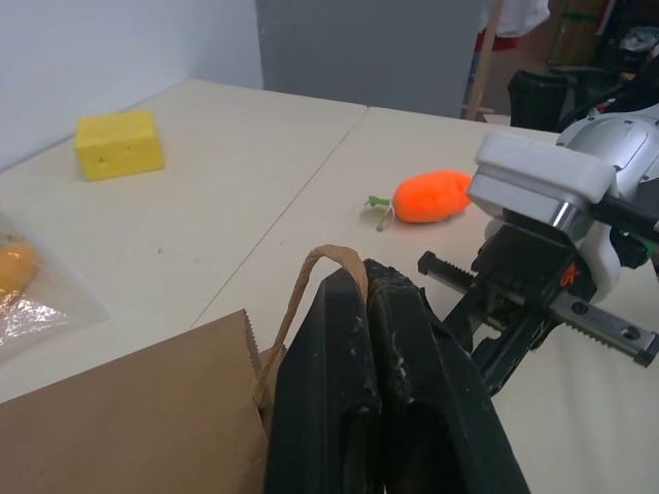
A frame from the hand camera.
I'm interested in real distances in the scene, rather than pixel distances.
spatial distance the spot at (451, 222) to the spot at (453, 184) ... 4.3 cm
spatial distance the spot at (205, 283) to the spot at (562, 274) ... 31.0 cm
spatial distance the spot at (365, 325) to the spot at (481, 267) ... 14.7 cm
